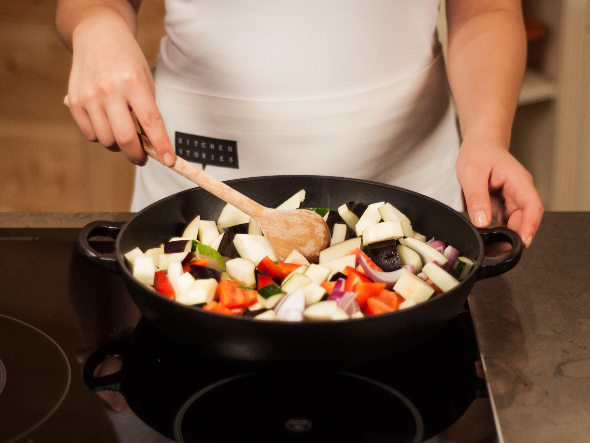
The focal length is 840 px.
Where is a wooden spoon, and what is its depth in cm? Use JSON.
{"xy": [269, 218], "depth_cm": 82.5}
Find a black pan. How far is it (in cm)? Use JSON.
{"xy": [298, 335], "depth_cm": 61.9}
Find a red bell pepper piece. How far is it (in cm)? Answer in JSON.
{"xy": [235, 294], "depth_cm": 72.2}
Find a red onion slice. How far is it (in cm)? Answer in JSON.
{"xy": [382, 275], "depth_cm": 75.4}
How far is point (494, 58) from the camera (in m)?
0.973
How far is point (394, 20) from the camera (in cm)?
100.1
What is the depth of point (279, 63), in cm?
98.6
